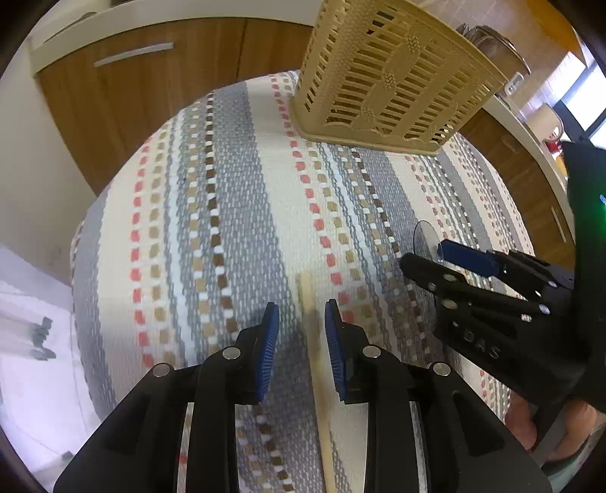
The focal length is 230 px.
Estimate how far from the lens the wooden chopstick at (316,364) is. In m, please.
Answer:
~0.124 m
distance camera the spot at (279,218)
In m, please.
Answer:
~0.151 m
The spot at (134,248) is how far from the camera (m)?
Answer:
~0.118 m
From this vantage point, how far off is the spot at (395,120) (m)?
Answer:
~0.172 m
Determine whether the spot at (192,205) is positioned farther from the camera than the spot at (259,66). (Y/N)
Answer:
N
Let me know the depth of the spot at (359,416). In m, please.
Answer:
~0.117 m
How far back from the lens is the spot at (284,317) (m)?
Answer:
~0.130 m
